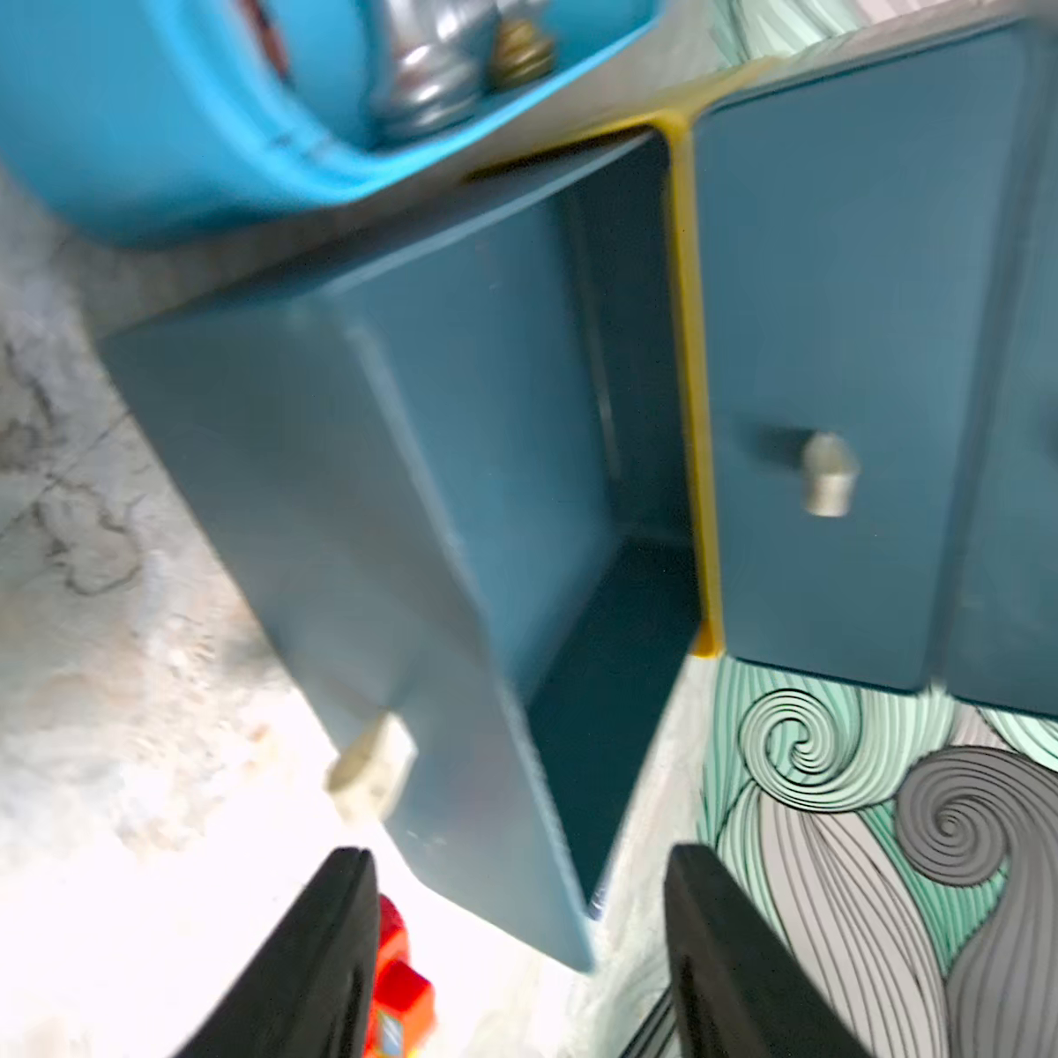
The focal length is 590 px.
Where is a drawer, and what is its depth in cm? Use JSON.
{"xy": [858, 167], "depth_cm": 14.0}
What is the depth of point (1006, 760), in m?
0.564
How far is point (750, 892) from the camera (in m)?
0.638
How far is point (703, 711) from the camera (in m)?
0.600
